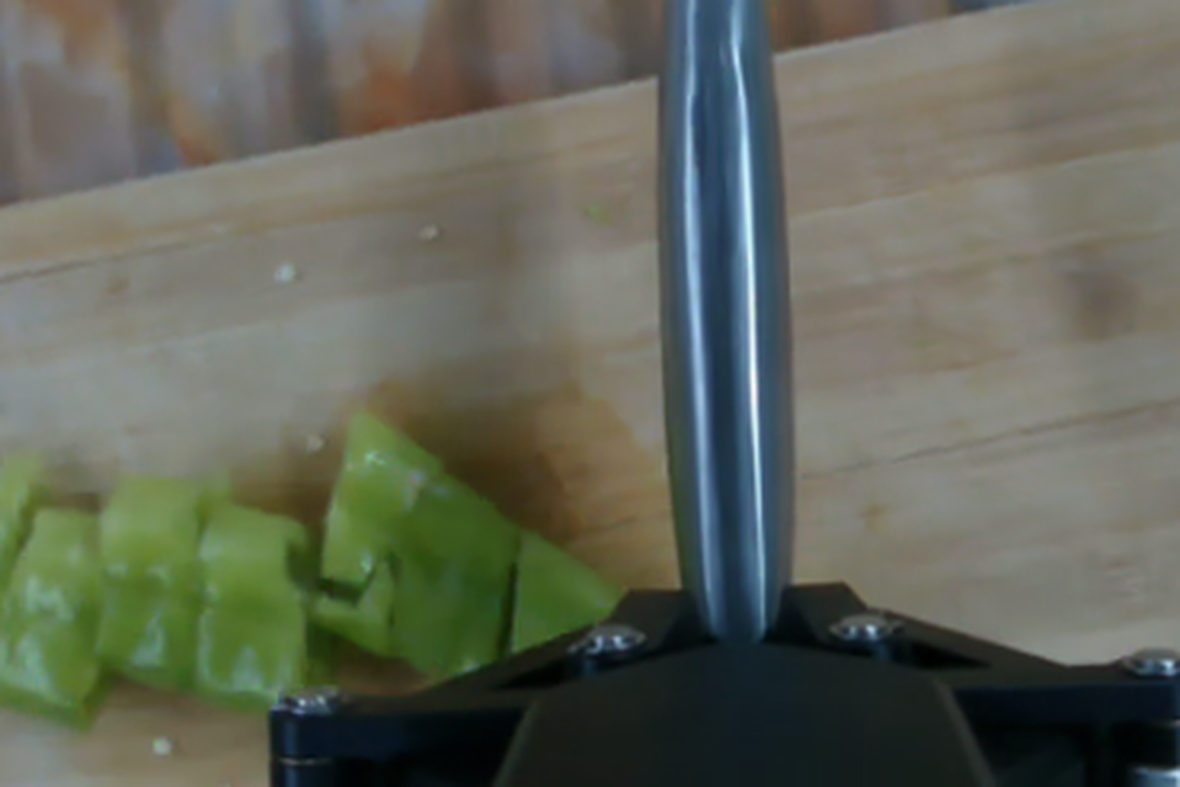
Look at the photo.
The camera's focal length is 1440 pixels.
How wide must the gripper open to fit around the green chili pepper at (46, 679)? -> It's about 0.8 in across.
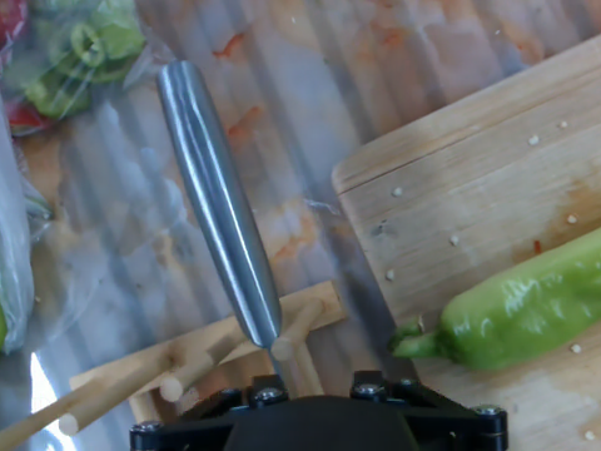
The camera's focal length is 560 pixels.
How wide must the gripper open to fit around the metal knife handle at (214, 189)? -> It's about 0.8 in across.
